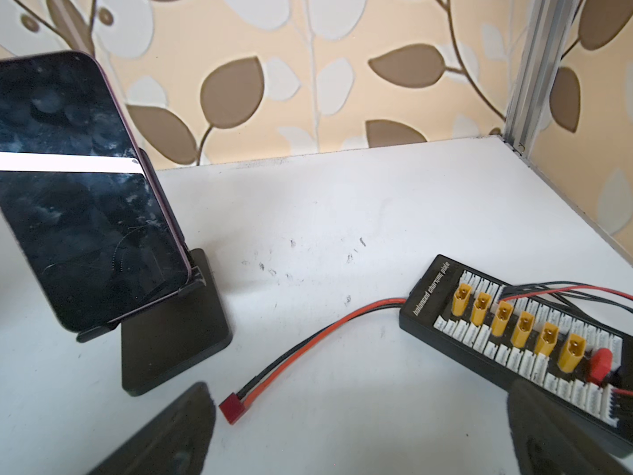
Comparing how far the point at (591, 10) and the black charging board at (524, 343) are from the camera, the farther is the point at (591, 10).
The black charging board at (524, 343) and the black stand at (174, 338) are 9.6 inches apart.
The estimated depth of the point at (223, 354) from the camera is 9.2 inches.
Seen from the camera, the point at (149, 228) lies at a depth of 8.2 inches.
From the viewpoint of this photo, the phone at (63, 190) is 7.7 inches away.
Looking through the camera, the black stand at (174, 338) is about 9.5 inches away.
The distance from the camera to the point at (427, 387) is 7.3 inches.
